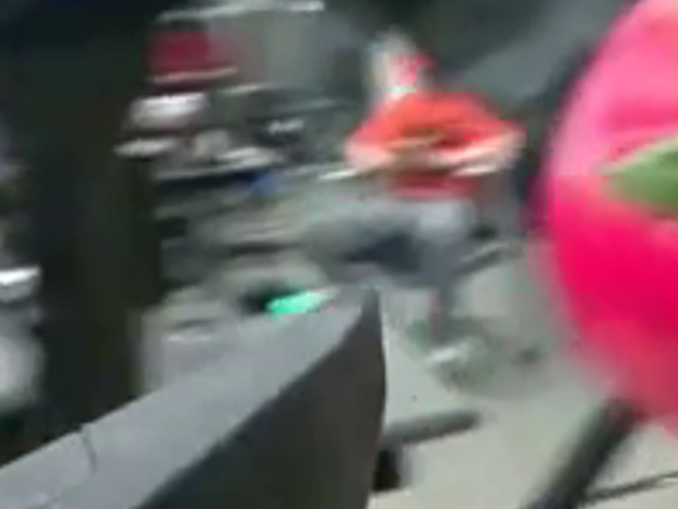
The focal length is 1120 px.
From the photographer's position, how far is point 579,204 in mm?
137

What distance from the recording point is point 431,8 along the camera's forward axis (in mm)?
220

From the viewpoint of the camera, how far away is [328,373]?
0.095 meters

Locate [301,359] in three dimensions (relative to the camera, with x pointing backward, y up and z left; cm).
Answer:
(-9.4, -0.8, 0.2)

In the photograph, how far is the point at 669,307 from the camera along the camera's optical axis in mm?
131

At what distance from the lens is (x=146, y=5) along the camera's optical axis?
461 millimetres

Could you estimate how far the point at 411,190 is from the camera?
12.618ft

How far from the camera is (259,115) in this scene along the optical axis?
4.019m

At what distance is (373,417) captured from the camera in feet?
0.349

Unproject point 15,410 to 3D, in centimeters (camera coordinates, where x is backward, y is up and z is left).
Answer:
(-85.3, -10.3, 20.8)

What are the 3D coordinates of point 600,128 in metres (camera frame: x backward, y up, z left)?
(-0.136, 0.015, -0.032)

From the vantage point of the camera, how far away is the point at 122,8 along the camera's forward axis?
1.521 ft
